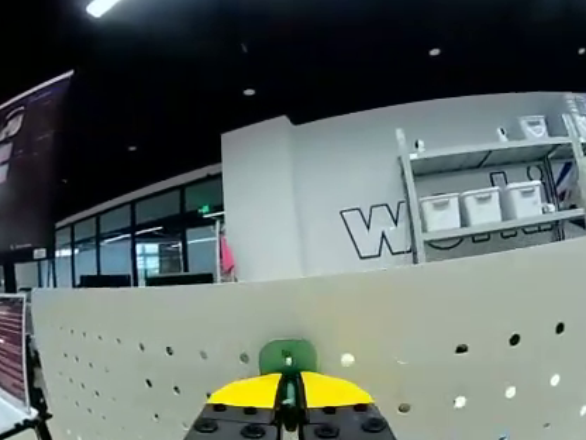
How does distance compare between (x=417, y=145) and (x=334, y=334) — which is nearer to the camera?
(x=334, y=334)

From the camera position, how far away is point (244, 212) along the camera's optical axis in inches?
108.50

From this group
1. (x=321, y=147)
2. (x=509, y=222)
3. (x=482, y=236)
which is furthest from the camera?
(x=321, y=147)

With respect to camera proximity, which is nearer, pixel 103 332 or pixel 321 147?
pixel 103 332

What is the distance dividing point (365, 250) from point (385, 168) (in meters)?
0.76

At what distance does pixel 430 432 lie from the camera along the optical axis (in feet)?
0.33

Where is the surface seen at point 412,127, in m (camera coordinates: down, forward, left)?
(-0.867, 2.535, -1.109)

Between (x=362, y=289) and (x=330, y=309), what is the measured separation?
0.66 inches

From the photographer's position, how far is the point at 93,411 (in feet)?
0.58

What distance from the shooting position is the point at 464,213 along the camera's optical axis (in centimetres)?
183.8

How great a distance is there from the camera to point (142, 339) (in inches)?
6.30

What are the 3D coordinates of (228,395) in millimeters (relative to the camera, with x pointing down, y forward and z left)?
(56, 82, 20)

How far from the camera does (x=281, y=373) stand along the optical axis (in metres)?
0.11

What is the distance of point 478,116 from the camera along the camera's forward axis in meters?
2.31

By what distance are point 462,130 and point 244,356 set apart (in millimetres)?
2874

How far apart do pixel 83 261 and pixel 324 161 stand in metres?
4.51

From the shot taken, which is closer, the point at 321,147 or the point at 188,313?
the point at 188,313

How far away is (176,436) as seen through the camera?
0.14 m

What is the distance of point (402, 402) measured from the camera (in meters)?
0.11

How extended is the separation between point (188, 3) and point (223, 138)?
160.0 centimetres

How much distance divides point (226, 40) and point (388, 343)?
2337 mm

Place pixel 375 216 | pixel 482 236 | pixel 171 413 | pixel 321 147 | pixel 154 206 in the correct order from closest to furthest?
pixel 171 413 < pixel 482 236 < pixel 375 216 < pixel 321 147 < pixel 154 206

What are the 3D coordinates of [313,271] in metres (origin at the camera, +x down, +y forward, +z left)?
(0.465, 2.669, -0.187)
